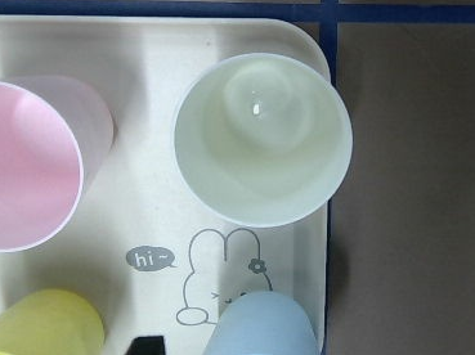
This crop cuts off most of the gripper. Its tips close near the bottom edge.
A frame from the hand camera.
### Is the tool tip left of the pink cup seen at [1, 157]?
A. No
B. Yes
A.

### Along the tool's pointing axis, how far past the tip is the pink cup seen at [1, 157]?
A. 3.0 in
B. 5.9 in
B.

